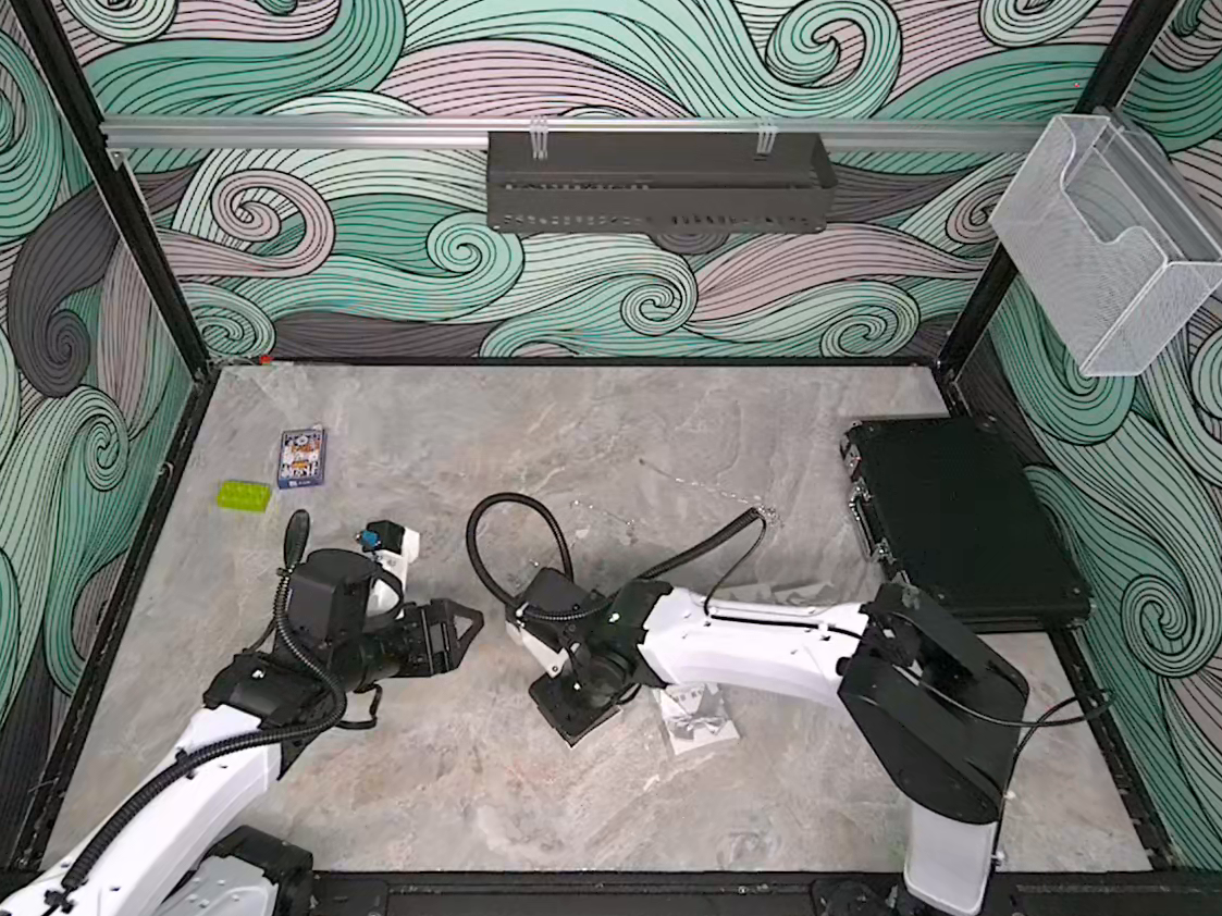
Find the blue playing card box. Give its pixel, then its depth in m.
(303, 452), 1.104 m
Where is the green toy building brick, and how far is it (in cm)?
(250, 498), 105.5 cm
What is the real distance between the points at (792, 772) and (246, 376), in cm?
93.1
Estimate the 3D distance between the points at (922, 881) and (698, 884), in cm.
23.2
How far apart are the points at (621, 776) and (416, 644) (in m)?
0.289
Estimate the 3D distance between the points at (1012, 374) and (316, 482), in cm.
99.4
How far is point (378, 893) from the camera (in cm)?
76.2
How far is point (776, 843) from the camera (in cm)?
80.0
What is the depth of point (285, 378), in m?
1.224
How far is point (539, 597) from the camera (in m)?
0.709
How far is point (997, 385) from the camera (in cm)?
116.7
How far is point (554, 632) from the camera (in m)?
0.712
